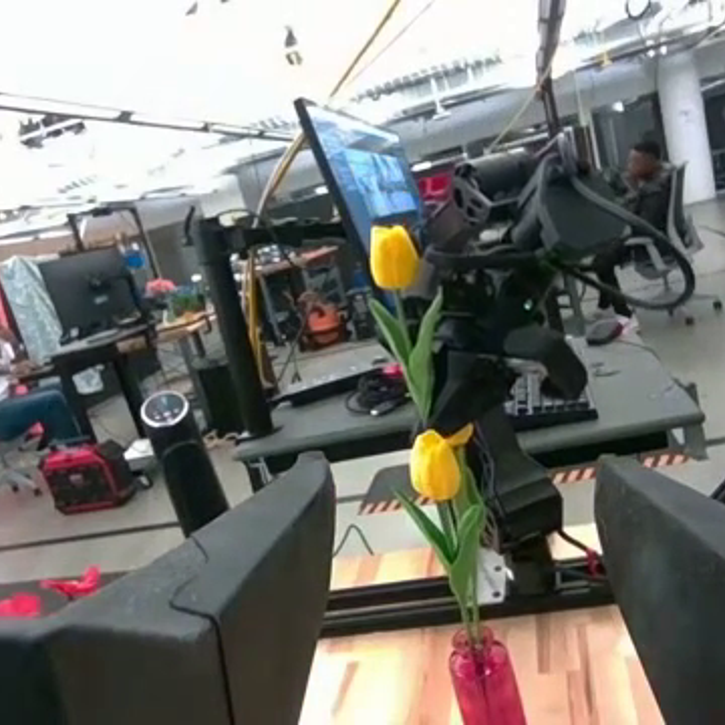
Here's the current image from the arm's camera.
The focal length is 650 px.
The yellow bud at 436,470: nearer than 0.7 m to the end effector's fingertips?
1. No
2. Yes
2
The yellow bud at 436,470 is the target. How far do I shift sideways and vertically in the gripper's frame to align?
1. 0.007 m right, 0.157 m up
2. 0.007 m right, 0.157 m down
2
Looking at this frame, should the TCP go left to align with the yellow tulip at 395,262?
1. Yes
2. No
1
